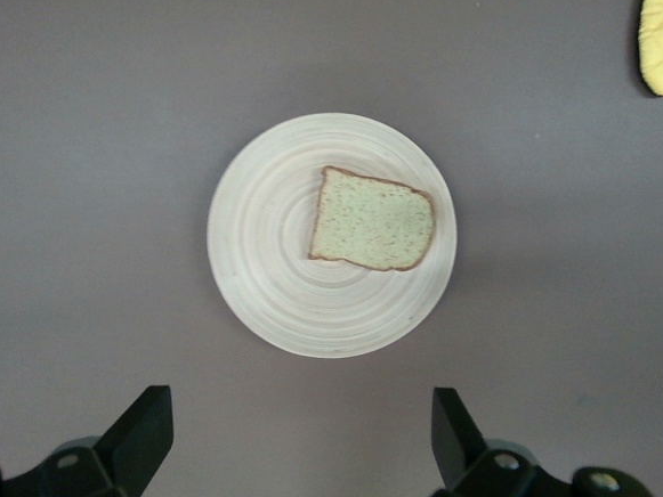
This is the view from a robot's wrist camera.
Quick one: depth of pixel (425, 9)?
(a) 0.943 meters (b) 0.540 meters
(b) 0.540 meters
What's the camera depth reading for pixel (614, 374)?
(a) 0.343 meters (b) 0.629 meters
(b) 0.629 meters
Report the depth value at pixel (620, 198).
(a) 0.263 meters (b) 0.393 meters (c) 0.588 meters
(c) 0.588 meters
